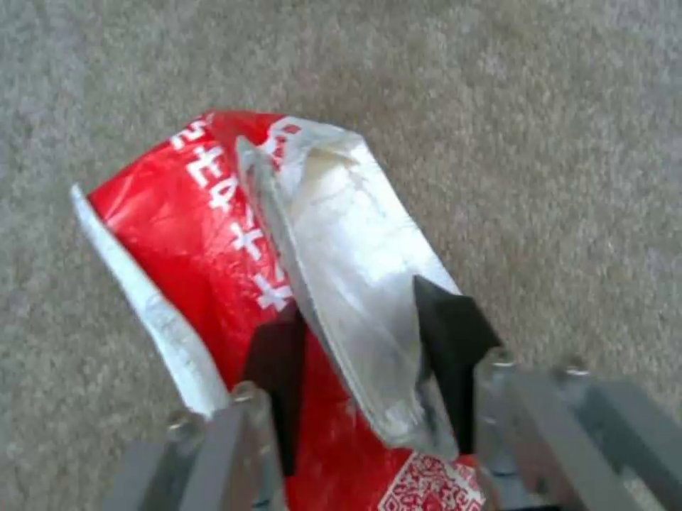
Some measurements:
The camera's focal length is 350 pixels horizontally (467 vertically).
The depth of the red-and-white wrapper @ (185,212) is 12.5 cm.
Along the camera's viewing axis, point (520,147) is 16.1 cm out.
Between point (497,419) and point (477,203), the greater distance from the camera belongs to point (477,203).
